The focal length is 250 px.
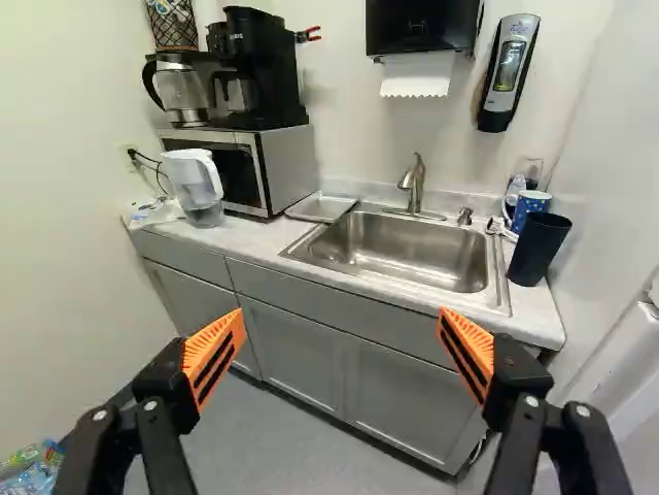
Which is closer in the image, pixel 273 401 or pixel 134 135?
pixel 134 135

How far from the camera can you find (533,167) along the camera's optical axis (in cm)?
78.4

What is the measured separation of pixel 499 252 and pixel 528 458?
0.771 meters

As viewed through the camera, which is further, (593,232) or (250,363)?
(250,363)

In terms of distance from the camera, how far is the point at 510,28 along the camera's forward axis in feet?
2.042

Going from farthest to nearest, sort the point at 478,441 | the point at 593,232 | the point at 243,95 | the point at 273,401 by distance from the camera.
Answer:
the point at 273,401 → the point at 243,95 → the point at 478,441 → the point at 593,232

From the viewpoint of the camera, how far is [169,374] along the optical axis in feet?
0.357

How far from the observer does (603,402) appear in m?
0.340

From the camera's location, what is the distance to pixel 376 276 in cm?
64.5

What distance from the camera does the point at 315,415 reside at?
3.566ft

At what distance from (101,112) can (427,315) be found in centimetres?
125.3

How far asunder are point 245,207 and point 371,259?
1.746ft

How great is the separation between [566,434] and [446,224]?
87.1 cm

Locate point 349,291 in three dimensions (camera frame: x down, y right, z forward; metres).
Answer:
(0.085, 0.024, 0.645)

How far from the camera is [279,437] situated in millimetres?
1012

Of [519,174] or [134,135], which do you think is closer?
[519,174]

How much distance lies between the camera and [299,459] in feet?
3.109

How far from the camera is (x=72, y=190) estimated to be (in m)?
0.819

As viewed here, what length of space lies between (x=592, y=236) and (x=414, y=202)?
1.716 ft

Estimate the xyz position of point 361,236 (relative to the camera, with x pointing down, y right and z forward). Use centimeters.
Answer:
(-9.4, 9.1, 103.5)

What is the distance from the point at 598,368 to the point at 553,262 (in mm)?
334

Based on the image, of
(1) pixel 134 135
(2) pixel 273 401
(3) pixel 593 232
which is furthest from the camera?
(2) pixel 273 401

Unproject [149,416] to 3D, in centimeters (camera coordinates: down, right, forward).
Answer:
(6.4, -7.8, 9.8)
